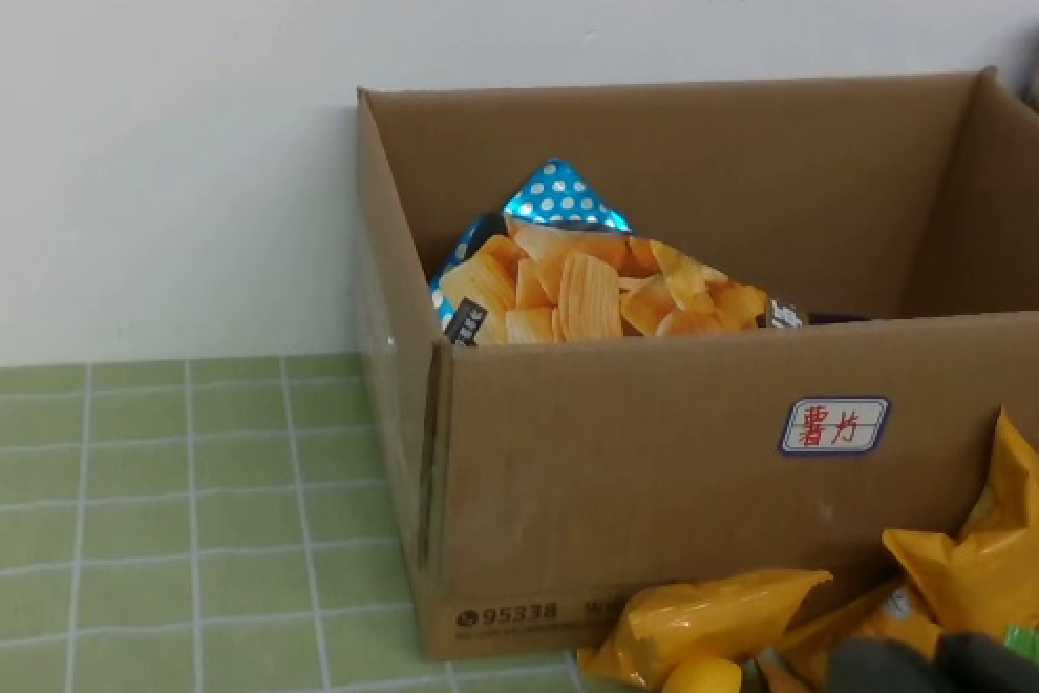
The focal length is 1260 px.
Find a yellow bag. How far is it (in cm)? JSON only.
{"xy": [733, 616], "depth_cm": 44.8}
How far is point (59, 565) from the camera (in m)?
0.54
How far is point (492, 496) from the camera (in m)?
0.44
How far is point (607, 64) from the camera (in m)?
0.60
